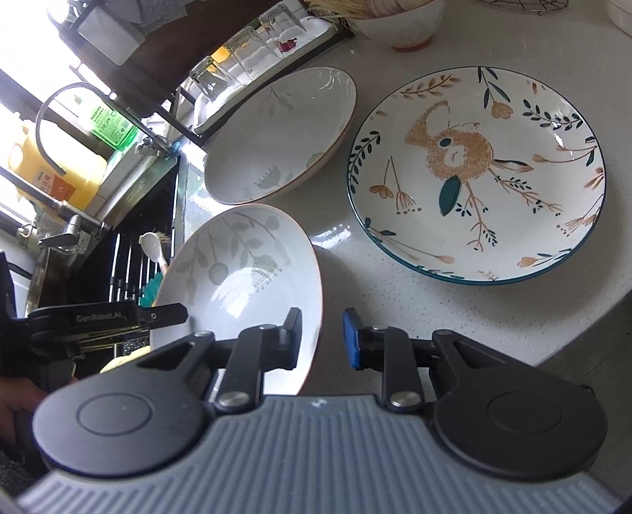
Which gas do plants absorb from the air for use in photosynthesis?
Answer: Plants absorb carbon dioxide for use in photosynthesis.
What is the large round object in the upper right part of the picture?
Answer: It is a white plate decorated with an animal and sprigs of leaves.
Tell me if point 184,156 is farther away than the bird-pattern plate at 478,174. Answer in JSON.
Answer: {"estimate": true}
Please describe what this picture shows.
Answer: The picture shows a gripper with two dark jaws above a pale kitchen counter holding decorated dishes, with a sink, bottles and drinking glasses in the background.
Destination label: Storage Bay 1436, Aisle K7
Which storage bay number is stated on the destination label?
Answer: The stated storage bay number is 1436.
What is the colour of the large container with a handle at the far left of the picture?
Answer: Yellow
